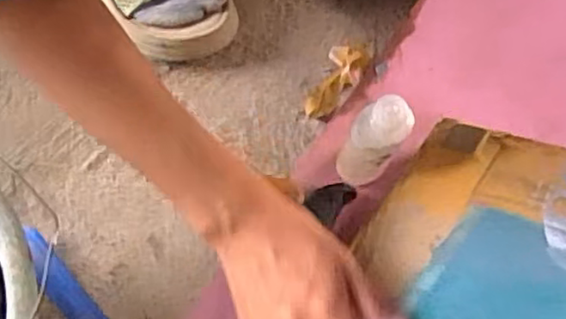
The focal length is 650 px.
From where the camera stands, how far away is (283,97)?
55.7cm

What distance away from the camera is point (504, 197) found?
40.7cm

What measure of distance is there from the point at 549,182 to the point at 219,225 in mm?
195

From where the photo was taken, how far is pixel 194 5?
53.7 centimetres

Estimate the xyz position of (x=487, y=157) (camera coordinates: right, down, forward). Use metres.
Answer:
(0.128, -0.002, 0.429)

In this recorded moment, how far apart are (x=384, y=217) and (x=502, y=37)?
0.643 ft

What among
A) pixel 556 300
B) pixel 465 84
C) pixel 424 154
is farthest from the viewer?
pixel 465 84

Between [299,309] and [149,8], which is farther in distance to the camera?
[149,8]

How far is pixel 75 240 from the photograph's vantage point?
19.83 inches

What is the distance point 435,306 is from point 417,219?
2.42 inches

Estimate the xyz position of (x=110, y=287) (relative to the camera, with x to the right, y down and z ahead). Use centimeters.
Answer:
(-13.2, 9.7, 49.1)

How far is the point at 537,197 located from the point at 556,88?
15.1 cm

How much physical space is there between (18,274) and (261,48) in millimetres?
306

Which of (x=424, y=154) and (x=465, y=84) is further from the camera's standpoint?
(x=465, y=84)

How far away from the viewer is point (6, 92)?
1.770ft

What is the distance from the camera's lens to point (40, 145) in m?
0.527

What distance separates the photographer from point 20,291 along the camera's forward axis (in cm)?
34.0

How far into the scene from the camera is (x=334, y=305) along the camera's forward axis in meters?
0.364

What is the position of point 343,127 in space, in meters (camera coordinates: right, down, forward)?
(0.044, -0.024, 0.495)

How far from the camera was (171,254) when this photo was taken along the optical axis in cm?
50.2

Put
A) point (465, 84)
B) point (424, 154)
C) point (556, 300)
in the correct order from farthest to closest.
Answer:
point (465, 84)
point (424, 154)
point (556, 300)

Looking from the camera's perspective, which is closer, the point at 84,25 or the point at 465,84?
the point at 84,25

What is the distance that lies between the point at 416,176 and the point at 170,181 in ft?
0.550
